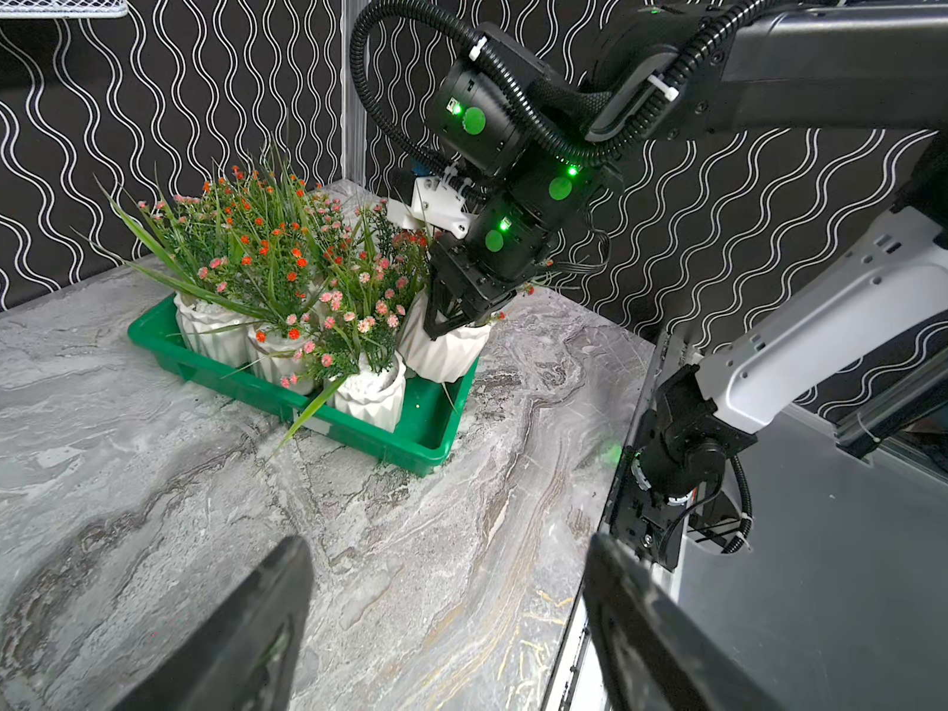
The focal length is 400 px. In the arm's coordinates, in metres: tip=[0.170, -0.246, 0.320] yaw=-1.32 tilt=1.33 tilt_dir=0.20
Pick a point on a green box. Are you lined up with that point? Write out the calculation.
Green box: at (416, 448)
Going straight down, the gripper lands: below the picture
Error right in the picture ≈ 0.012 m
Error up in the picture ≈ 0.193 m
Picture right, in the arm's axes = (cos(yaw), sin(yaw)) = (cos(-1.32), sin(-1.32)) = (0.248, -0.969)
Picture up, in the arm's axes = (-sin(yaw), cos(yaw)) = (0.969, 0.248)
Move = error right × picture right + error up × picture up = 0.012 × (0.248, -0.969) + 0.193 × (0.969, 0.248) = (0.190, 0.036) m
Goal = tip + move = (0.170, -0.246) + (0.190, 0.036) = (0.360, -0.210) m
Distance to move = √(0.190² + 0.036²) = 0.193 m
Lined up (within 0.02 m)? 0.193 ≥ 0.02, so no
